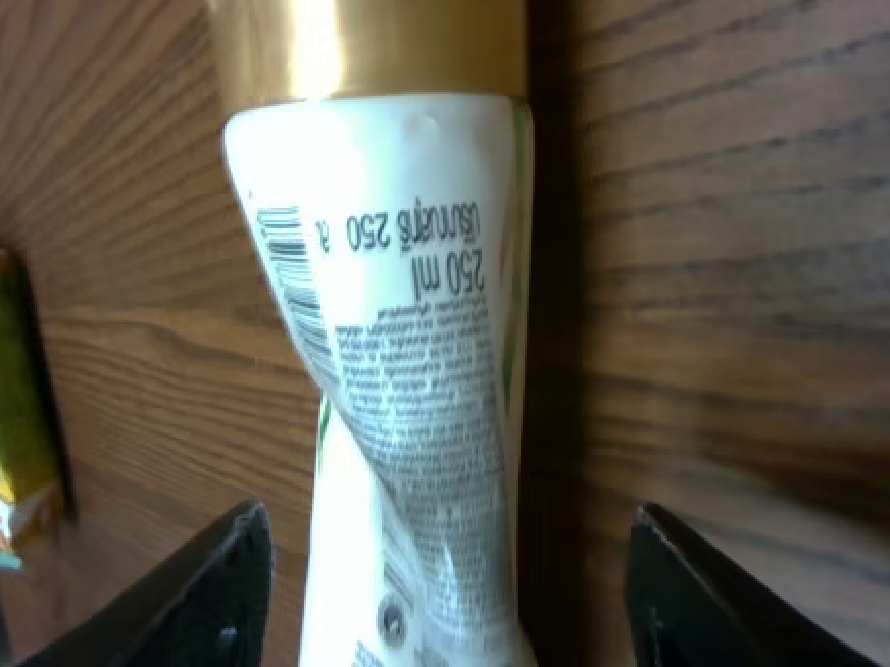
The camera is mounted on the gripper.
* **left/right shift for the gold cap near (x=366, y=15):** Left: 1 centimetre
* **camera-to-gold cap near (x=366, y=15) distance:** 8 centimetres
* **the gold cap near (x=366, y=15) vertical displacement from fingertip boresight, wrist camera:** Up: 7 centimetres
